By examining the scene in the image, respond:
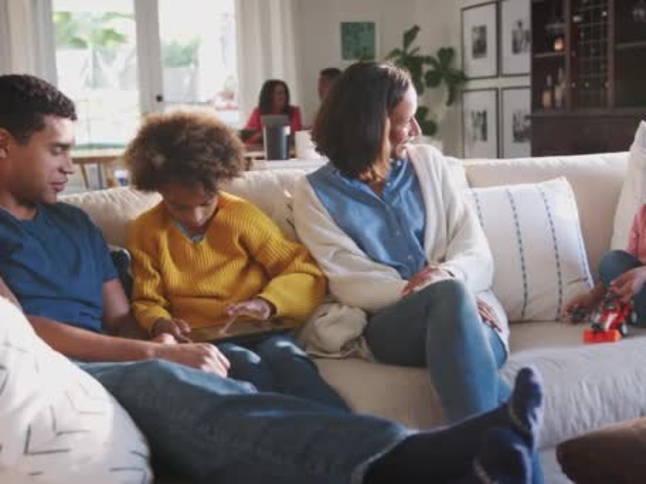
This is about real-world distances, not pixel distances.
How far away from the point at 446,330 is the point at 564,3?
4.38 meters

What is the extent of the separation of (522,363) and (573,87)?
12.9 ft

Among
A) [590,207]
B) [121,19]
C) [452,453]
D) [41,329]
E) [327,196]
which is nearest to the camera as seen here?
[452,453]

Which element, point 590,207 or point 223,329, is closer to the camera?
point 223,329

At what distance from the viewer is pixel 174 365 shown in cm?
142

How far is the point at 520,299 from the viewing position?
2.40 meters

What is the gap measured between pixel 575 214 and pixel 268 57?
17.5ft

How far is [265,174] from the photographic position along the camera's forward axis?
7.86ft

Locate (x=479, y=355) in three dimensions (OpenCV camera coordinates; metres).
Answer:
(0.29, 0.21, 1.74)

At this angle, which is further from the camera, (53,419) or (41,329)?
(41,329)

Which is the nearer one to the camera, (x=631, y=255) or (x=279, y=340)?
(x=279, y=340)

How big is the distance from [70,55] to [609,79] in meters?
4.30

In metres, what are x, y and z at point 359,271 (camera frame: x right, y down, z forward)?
(0.08, 0.07, 2.10)

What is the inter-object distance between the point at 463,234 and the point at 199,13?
587cm

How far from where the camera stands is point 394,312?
197 centimetres

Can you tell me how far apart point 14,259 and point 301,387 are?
0.61m

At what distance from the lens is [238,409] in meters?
1.28

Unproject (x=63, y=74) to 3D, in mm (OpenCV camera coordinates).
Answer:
(-2079, -1342, 7443)

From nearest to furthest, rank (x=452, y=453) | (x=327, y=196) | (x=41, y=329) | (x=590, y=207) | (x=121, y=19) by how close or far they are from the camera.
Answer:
(x=452, y=453)
(x=41, y=329)
(x=327, y=196)
(x=590, y=207)
(x=121, y=19)

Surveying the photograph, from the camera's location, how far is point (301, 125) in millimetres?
6646

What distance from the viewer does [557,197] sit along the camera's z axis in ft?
8.26

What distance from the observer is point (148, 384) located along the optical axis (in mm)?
1391

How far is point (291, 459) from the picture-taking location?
1.19 m
